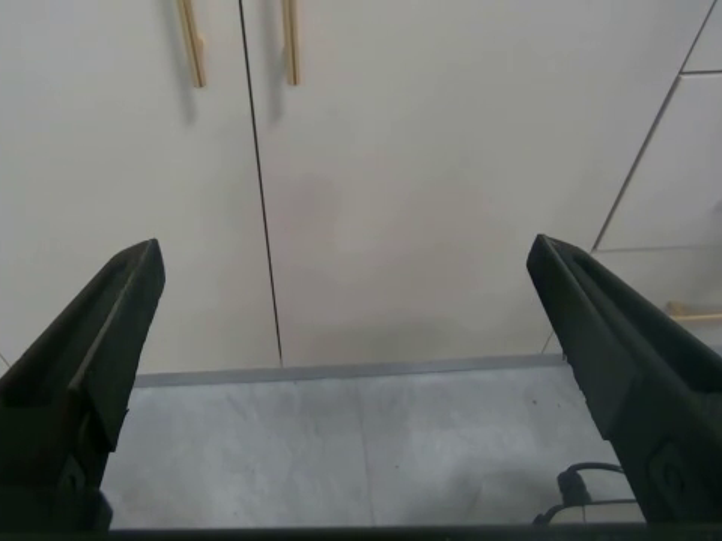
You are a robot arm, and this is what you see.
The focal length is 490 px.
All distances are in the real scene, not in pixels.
dist point (476, 329) to point (236, 418) = 0.390 m
dist point (435, 502) to point (403, 328) = 0.255 m
dist point (277, 196) to point (146, 178) = 0.131 m
point (403, 328) distance to camera = 0.683 m
point (277, 196) vs point (236, 418) farther = Point (236, 418)
more distant of point (339, 120) / point (476, 329) = Point (476, 329)
range to point (146, 178) = 0.465 m
point (435, 502) depth = 0.701 m
